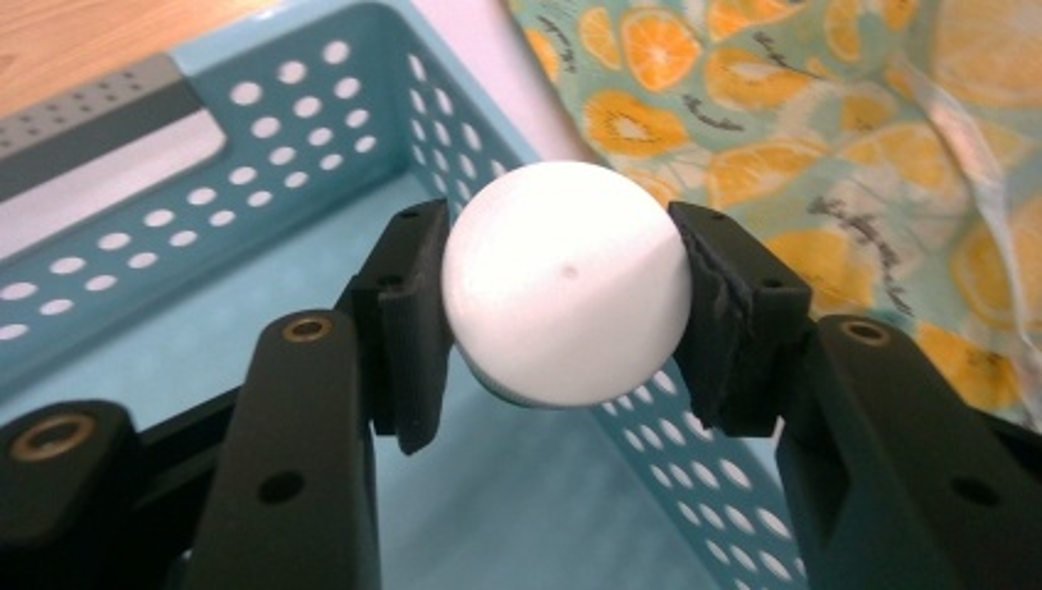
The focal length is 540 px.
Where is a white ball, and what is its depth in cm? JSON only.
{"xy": [566, 281], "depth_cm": 7.6}
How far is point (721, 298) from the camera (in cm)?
7.9
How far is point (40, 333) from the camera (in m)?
0.18
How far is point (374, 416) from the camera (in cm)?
8.1
